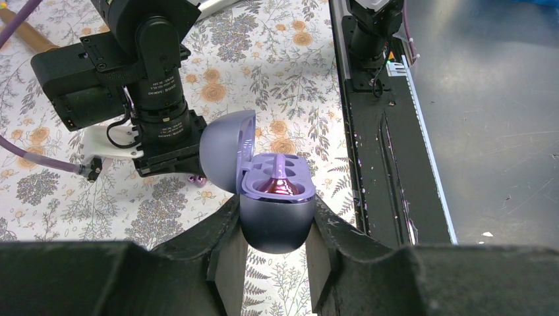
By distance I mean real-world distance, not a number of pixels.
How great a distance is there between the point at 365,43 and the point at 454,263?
55.1 centimetres

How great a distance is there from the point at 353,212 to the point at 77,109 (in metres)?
0.366

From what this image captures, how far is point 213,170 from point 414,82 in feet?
1.789

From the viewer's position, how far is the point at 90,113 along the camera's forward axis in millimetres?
264

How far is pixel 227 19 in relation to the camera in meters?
0.607

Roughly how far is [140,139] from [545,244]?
1.913 ft

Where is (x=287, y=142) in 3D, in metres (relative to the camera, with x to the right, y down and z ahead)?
(0.012, -0.031, 0.481)

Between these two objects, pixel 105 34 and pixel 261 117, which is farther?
pixel 261 117

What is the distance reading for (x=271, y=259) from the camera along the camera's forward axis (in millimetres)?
400

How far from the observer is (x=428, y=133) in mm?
491

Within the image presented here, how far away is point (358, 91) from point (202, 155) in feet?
1.565

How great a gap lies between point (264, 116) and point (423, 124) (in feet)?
0.924

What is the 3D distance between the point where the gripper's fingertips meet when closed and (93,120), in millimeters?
224

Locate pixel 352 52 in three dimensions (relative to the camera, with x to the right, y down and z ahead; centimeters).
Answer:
(14.0, -21.4, 55.5)

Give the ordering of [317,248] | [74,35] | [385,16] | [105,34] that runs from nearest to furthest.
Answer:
[317,248] → [105,34] → [385,16] → [74,35]

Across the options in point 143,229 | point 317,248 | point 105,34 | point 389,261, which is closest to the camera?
point 389,261

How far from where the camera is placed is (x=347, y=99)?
0.526 meters

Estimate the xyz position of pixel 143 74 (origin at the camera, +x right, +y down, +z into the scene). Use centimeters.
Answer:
(-13.0, -8.2, 26.7)

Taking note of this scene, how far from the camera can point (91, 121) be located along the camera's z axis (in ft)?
0.888

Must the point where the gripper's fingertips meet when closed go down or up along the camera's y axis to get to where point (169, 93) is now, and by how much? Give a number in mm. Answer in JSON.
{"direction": "up", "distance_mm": 91}

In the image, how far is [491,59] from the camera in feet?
1.867

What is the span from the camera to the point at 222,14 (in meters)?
0.615

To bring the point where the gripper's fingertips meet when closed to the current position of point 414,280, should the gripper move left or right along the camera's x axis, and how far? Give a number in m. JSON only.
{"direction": "right", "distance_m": 0.017}

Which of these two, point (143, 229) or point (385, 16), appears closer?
point (143, 229)

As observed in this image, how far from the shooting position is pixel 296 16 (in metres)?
0.616

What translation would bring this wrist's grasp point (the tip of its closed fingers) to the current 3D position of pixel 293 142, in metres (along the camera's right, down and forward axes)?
(0.024, -0.050, 0.332)

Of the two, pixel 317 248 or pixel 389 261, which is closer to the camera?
pixel 389 261
